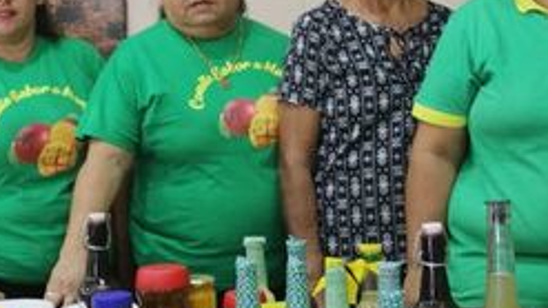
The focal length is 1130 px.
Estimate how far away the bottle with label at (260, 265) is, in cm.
144.9
